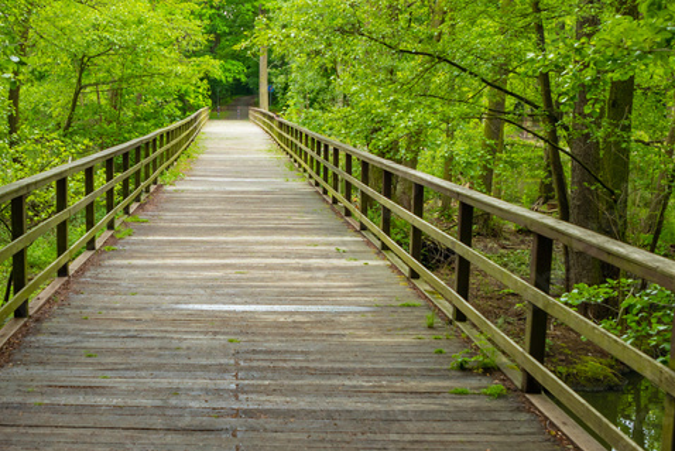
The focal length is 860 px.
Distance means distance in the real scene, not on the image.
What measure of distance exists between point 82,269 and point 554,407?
14.4 feet

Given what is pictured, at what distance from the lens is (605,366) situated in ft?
32.2

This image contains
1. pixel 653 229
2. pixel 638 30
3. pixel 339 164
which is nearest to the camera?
pixel 638 30

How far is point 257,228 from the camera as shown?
10.3 meters

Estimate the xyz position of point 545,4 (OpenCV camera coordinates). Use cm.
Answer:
(226, -243, 992)

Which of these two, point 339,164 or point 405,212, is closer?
point 405,212

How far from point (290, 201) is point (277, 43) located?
3.06m

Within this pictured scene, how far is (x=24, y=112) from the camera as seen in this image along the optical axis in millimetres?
22574

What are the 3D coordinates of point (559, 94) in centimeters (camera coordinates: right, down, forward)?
(155, -92, 635)

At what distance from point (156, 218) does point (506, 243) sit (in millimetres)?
7987

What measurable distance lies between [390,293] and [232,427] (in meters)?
3.06

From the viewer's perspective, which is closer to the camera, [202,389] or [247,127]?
[202,389]

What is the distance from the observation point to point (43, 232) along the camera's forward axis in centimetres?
550

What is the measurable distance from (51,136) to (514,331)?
291 inches

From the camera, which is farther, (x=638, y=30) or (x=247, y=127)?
(x=247, y=127)

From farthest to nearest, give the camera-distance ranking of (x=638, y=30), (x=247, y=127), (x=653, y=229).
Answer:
(x=247, y=127) > (x=653, y=229) > (x=638, y=30)

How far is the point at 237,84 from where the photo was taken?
6248cm

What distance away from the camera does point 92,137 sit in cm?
2429

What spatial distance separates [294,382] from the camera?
4566mm

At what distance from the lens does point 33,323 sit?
5.38 m

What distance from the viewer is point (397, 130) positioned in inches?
383

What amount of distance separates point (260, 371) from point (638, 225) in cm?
1082

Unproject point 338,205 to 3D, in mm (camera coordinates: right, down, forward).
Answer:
(-14, -274, 12212)
